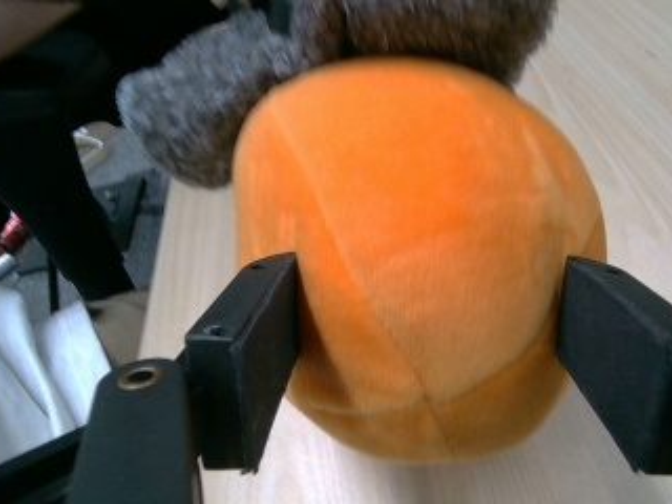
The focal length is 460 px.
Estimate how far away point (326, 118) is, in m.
0.108
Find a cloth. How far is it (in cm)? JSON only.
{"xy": [24, 370], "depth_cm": 28.5}
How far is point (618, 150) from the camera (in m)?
0.263
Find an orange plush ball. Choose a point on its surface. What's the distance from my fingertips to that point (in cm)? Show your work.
Where the fingertips would meet: at (420, 278), depth ≈ 11.2 cm
Orange plush ball: at (410, 179), depth ≈ 9.1 cm
Ahead = object depth - fingertip depth = 9.1 - 11.2 = -2.1 cm
Right of the fingertips ≈ -0.4 cm
Down from the fingertips ≈ -2.1 cm
Distance = √(ahead² + right² + down²) = √((-2.1)² + (-0.4)² + (-2.1)²) = 3.0 cm
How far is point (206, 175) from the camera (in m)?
0.161
